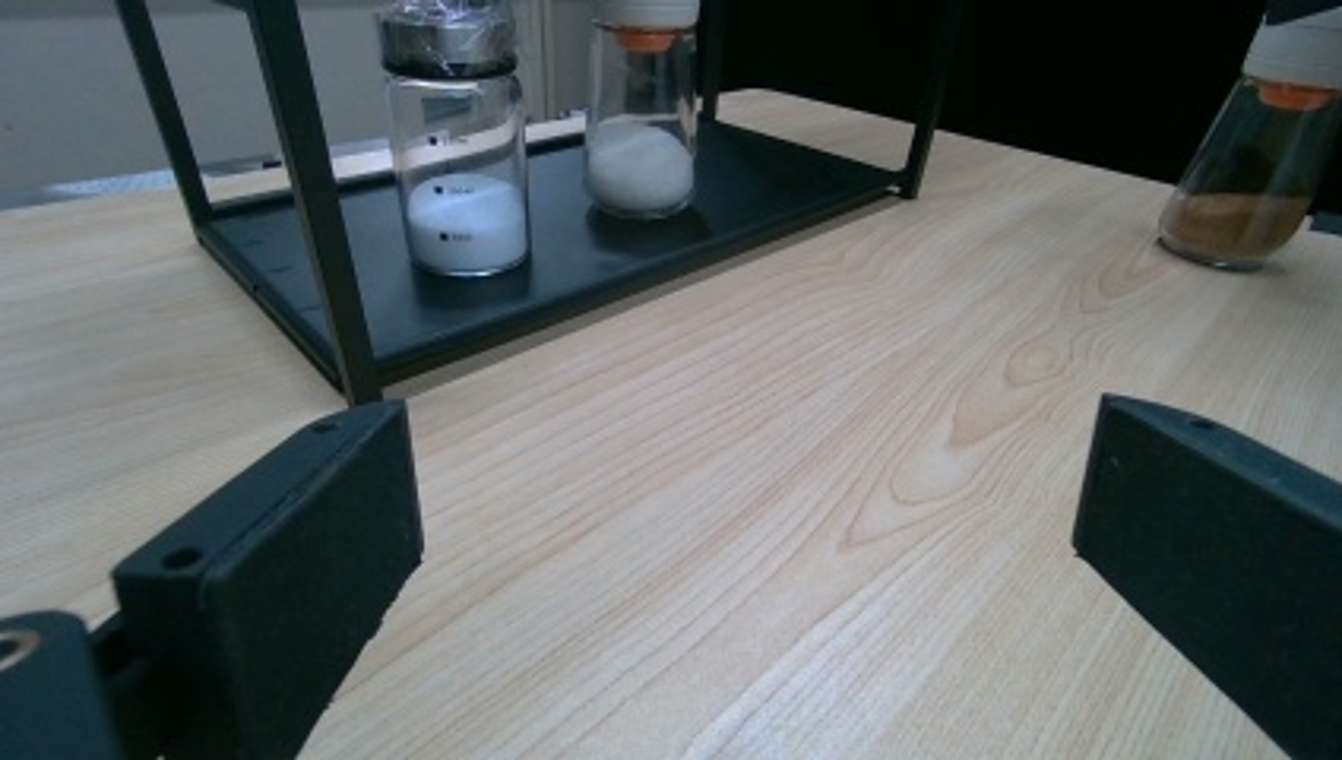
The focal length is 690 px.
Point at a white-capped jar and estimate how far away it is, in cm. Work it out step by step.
Pixel: (644, 118)
Edges: (590, 110), (694, 110)
Size in pixels = 694 - 590 = 104 px
True size ≈ 6.4 cm
Distance from the camera = focal length * true size / size in pixels = 690 * 6.4 / 104 = 42.5 cm
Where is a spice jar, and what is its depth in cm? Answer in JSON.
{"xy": [1245, 175], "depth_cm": 45.1}
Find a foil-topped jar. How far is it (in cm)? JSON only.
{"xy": [460, 150], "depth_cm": 34.0}
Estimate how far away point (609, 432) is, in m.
0.29
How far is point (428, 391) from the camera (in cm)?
30.5
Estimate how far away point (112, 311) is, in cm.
34.6
